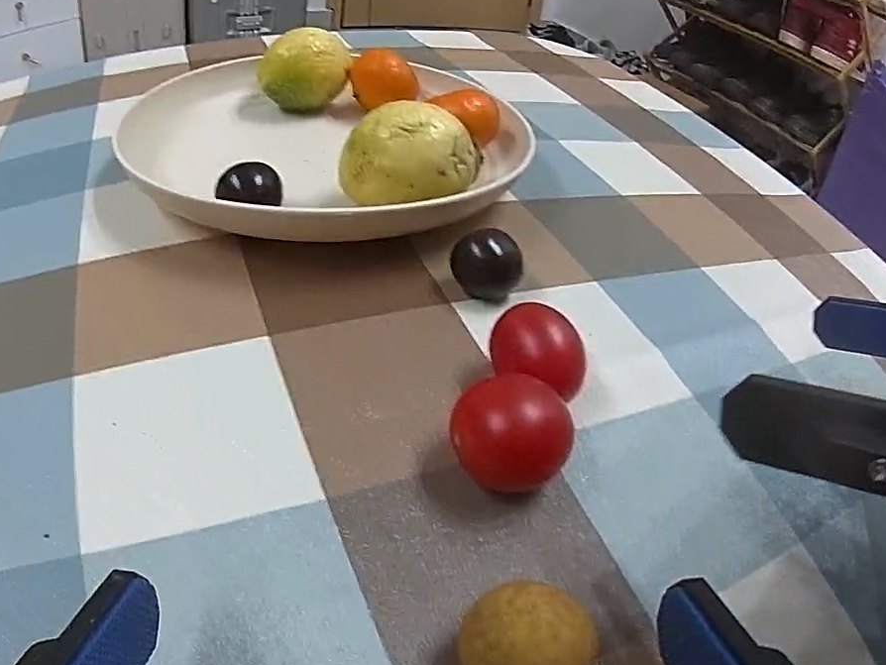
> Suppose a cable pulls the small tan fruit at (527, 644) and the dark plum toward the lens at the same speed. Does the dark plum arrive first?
no
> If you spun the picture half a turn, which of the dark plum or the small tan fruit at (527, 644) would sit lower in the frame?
the dark plum
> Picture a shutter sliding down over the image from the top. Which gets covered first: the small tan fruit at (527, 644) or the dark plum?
the dark plum
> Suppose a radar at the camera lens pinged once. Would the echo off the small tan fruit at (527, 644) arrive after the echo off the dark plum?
no
